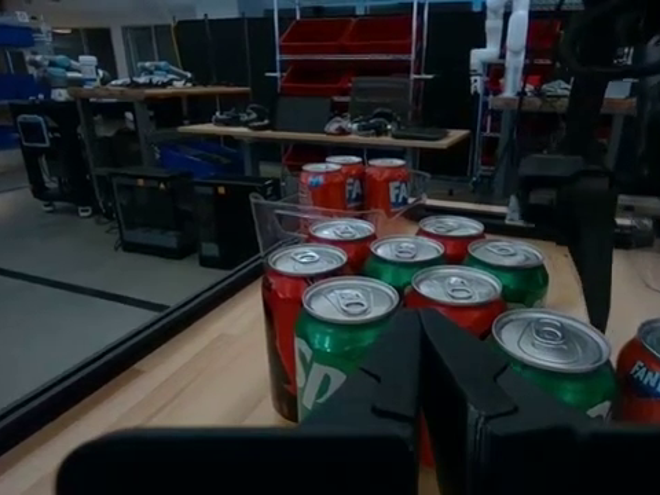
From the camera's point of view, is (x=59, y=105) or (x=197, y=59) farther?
(x=197, y=59)

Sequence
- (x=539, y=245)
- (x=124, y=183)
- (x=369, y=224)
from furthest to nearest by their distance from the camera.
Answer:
(x=124, y=183) > (x=539, y=245) > (x=369, y=224)

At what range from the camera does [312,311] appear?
243 millimetres

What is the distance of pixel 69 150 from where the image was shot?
3920 mm

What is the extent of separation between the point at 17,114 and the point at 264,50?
2.16 m

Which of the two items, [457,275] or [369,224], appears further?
[369,224]

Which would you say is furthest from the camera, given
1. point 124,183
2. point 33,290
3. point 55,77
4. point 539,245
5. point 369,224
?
point 55,77

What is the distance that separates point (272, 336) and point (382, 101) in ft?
9.70

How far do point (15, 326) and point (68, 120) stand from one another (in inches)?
90.59

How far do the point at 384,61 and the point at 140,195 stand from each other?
2.03 metres

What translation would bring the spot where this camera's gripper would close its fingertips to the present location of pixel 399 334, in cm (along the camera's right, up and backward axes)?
(-0.7, 0.3, 2.1)

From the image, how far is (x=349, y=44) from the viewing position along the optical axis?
136.70 inches

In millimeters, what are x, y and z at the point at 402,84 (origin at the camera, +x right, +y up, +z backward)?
(494, 1105, -2997)

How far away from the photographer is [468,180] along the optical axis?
3.67 meters

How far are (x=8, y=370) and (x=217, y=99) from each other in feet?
9.44

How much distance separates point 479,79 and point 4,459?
10.290 feet

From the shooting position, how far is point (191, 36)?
4.58 m

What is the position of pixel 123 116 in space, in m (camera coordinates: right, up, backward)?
(-1.789, 1.142, -4.058)

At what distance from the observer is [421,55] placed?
135.12 inches

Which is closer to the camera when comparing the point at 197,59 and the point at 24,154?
the point at 24,154

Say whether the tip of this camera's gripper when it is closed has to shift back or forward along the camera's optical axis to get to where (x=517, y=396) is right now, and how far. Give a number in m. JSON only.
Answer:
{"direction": "back", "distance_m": 0.047}

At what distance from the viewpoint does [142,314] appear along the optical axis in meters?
2.33

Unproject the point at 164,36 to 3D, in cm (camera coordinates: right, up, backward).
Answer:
(-172.2, 221.0, -484.5)

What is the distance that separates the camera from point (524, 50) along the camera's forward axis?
2636 millimetres

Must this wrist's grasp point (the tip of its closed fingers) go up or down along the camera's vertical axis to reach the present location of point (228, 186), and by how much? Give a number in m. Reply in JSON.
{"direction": "up", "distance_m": 0.395}

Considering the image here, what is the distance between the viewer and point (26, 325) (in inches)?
89.37

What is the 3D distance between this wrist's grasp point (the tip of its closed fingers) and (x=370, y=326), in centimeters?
13.0
